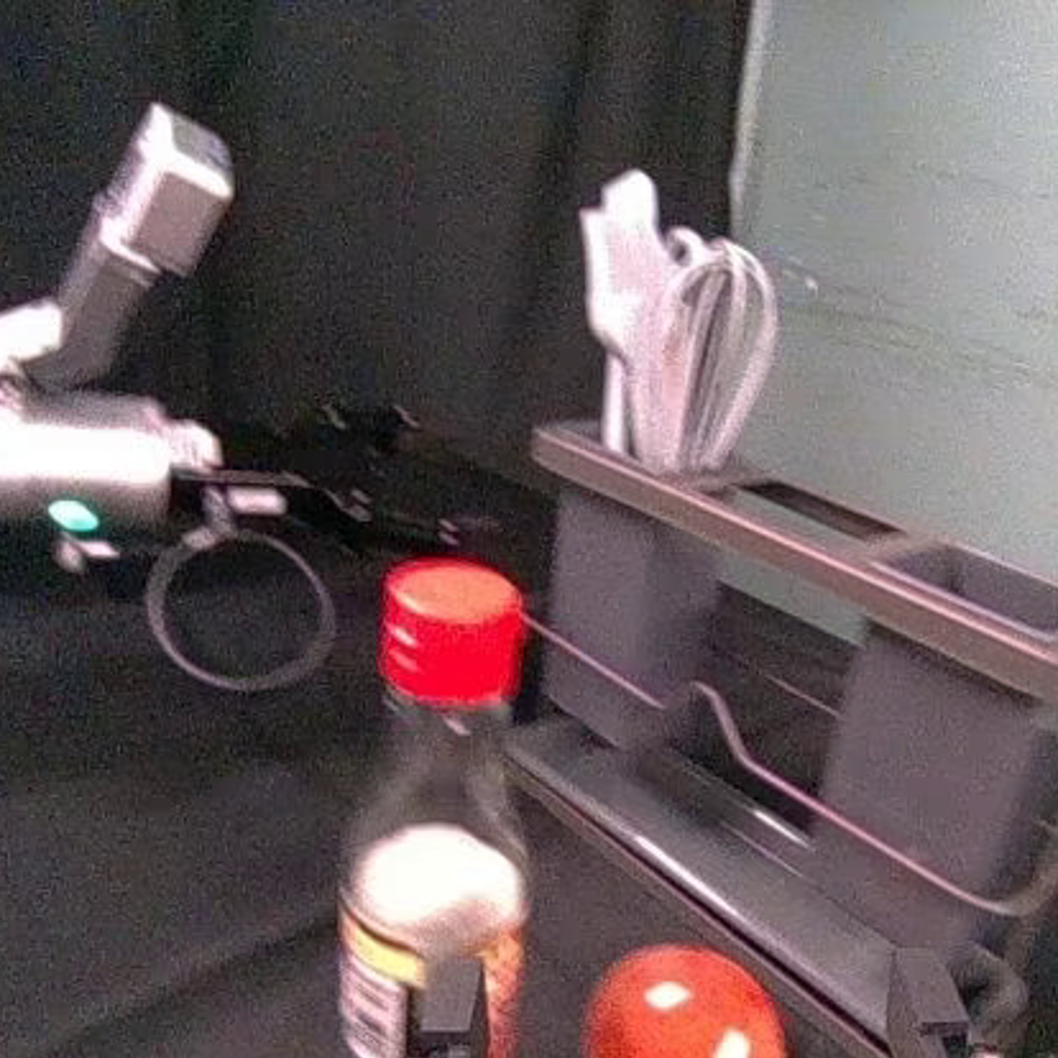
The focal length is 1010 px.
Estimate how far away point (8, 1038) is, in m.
0.307
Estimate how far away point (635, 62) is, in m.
0.899
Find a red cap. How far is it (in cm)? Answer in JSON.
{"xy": [453, 619], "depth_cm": 21.8}
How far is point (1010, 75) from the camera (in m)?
0.782
